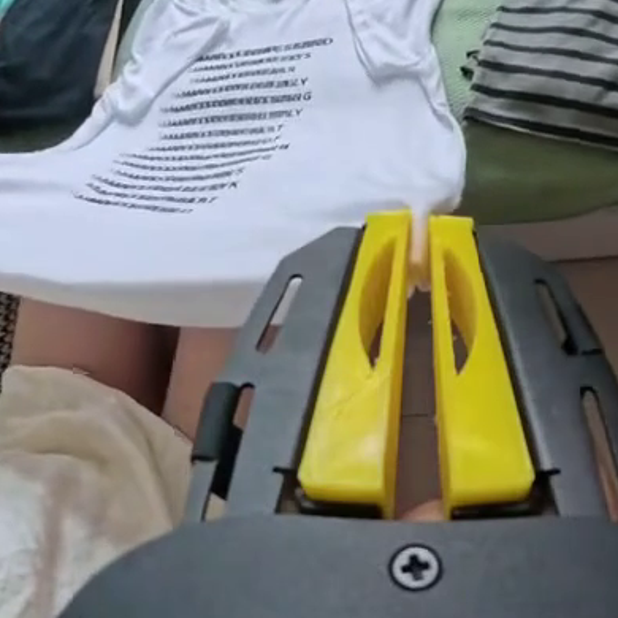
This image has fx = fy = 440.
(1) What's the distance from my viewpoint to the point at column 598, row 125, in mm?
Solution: It's 376 mm away.
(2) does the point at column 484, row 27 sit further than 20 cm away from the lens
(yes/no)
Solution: Yes
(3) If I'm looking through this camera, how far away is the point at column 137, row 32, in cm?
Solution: Estimated at 64 cm.
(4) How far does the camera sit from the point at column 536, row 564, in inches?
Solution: I'd estimate 2 in.
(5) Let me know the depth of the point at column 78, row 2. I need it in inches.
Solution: That's 23 in.
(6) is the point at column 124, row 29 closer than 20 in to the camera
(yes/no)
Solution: No
